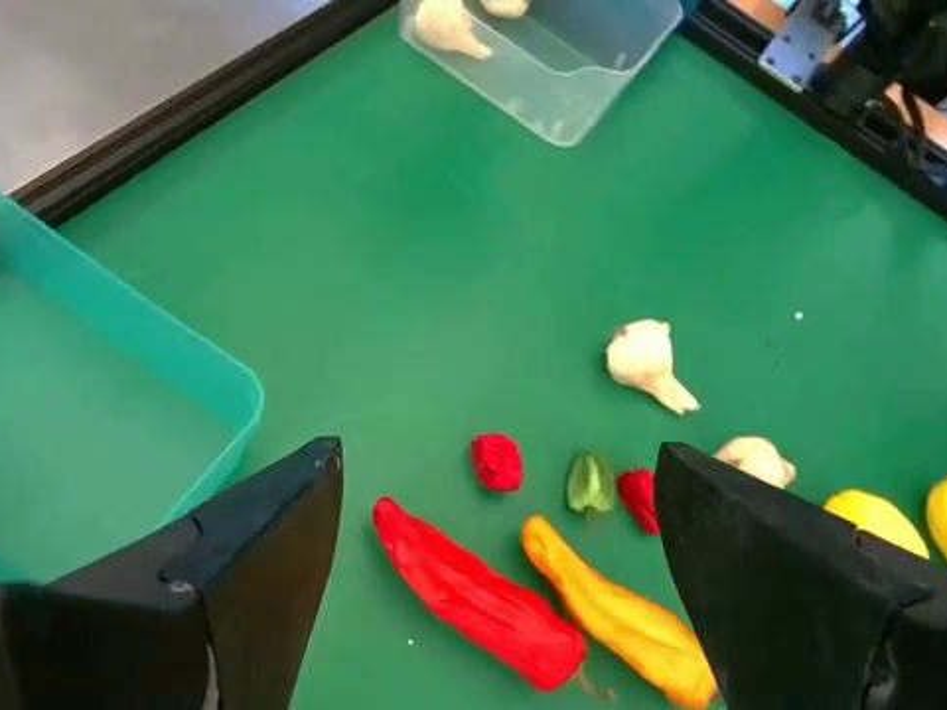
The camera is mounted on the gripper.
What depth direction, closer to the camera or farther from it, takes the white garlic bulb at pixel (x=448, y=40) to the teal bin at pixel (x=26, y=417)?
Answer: closer
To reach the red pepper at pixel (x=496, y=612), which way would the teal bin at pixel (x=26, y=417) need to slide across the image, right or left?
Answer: right
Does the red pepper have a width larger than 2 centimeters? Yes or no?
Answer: yes
